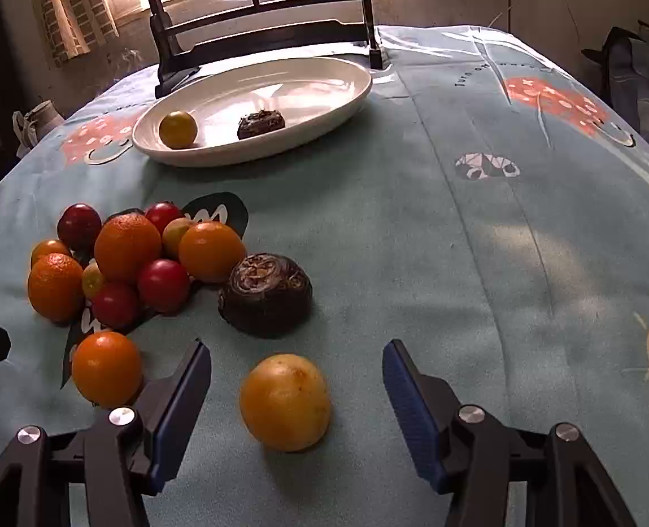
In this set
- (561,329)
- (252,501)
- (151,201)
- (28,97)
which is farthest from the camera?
(28,97)

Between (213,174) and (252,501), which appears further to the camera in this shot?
(213,174)

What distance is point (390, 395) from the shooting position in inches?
4.31

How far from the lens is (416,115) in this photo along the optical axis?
29.4cm

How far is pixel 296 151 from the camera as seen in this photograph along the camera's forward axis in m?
0.282

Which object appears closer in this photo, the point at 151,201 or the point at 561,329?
the point at 561,329

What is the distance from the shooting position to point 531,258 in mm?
170

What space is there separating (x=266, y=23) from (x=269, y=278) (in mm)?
1129

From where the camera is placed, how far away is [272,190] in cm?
25.1

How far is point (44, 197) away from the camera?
30.6 cm

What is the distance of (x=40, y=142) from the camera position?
44.4cm

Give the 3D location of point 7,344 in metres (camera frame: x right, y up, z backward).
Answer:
(-0.151, -0.040, -0.111)

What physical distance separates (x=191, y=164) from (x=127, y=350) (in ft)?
0.545

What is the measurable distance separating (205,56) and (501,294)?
1.858 feet

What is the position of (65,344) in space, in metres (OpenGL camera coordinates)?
(-0.167, -0.054, -0.175)

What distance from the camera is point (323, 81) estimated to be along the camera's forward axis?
37.9cm

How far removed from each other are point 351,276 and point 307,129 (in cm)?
12.8
